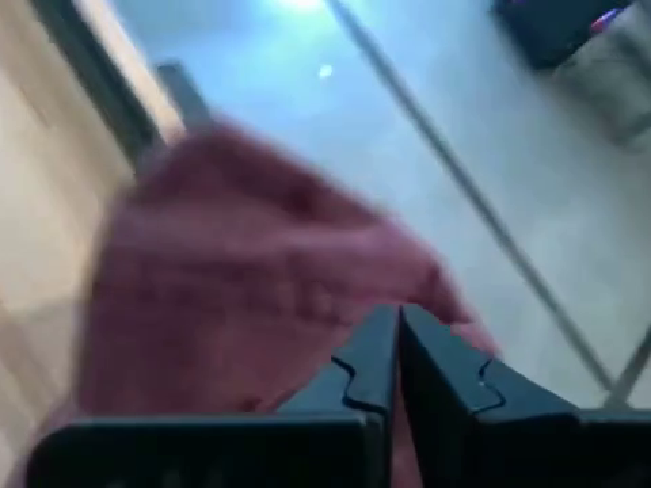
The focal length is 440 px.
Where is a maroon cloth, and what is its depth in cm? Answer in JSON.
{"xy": [248, 265], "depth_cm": 13.8}
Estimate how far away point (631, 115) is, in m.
2.67
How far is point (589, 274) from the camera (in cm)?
192.1
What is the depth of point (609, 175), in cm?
237.6
